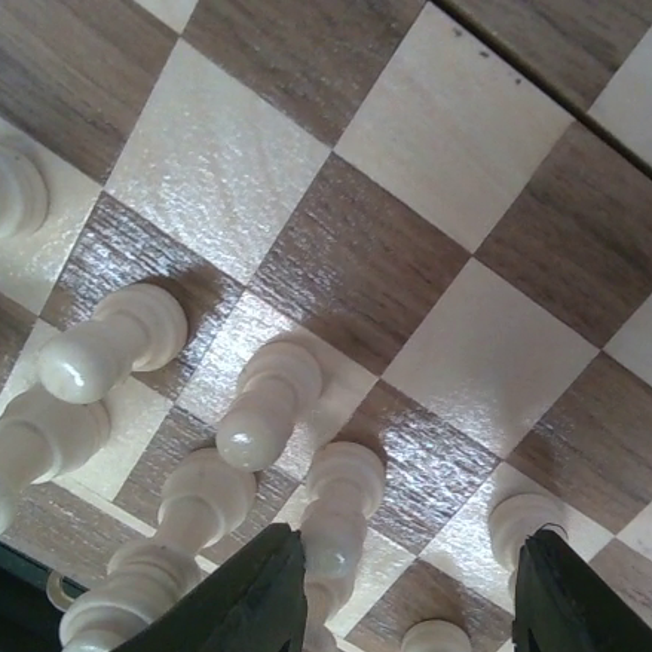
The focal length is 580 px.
**Question:** In 3D, how far are the fingertips from the cream-white pawn at 135,330? Give it in millimetres. Tell me briefly.
**Answer:** approx 62 mm

